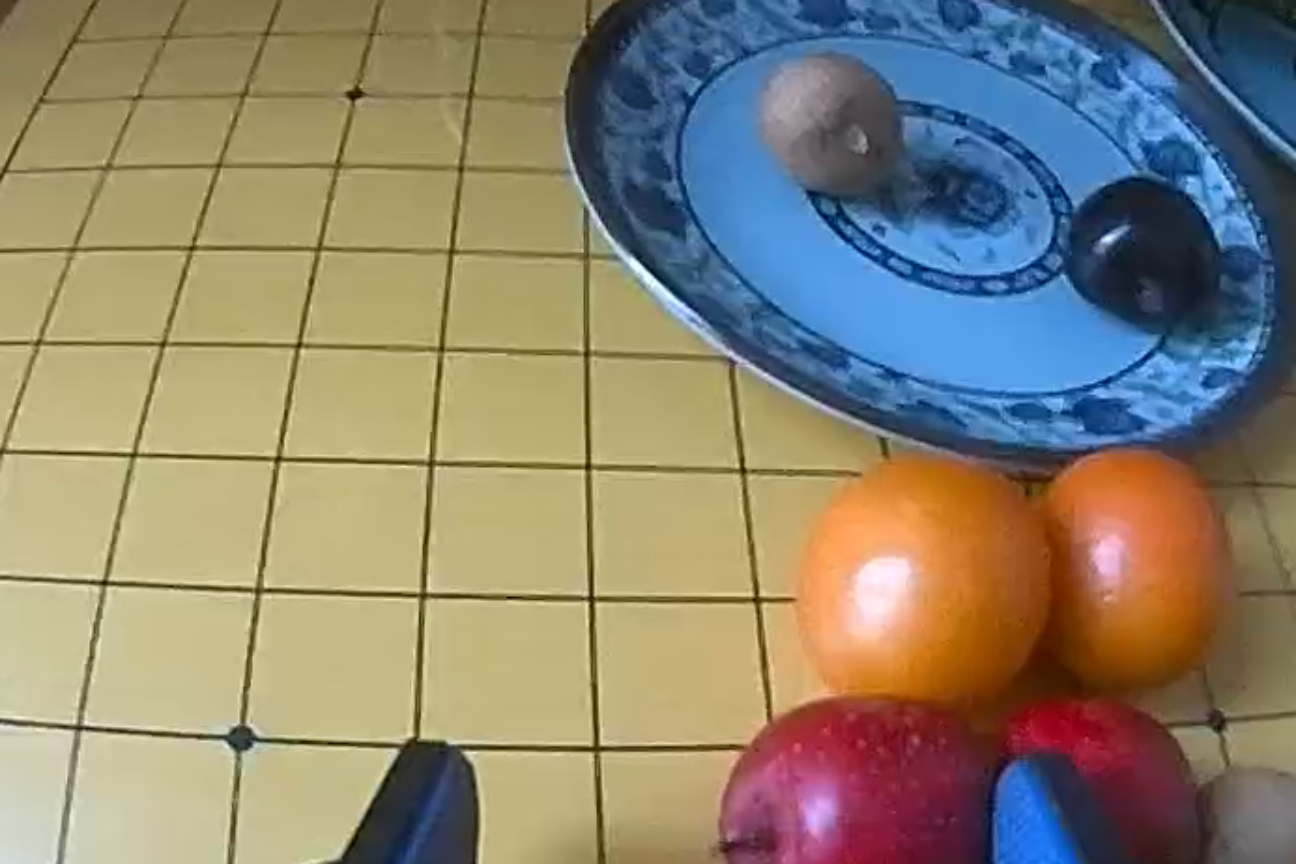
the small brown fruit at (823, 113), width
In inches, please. 1.0
